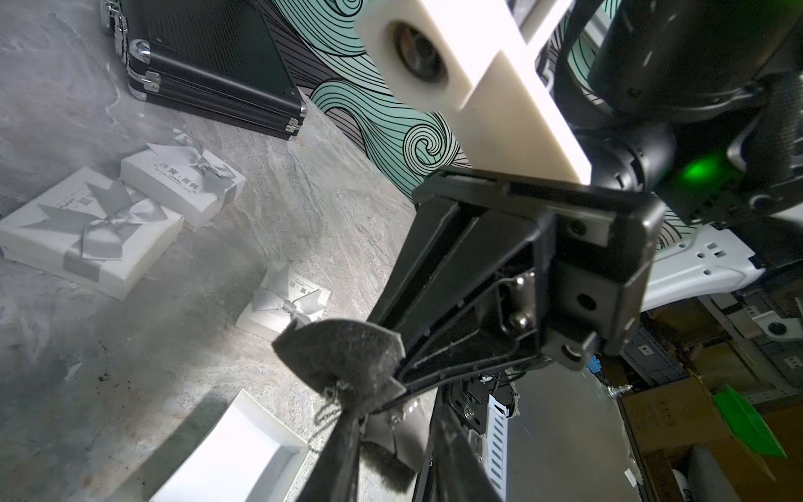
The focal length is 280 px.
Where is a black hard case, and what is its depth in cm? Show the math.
Location: (224, 79)
Edges: (127, 69), (287, 69)
Size in pixels = 287 - 127 = 160 px
Physical size ≈ 20.8 cm
Depth = focal length × physical size / size in pixels = 280 × 20.8 / 160 = 36.4 cm
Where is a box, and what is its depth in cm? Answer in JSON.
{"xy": [68, 201], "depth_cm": 20.5}
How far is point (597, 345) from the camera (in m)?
0.115
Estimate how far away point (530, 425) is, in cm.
44.9
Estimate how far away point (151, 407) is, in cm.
20.2
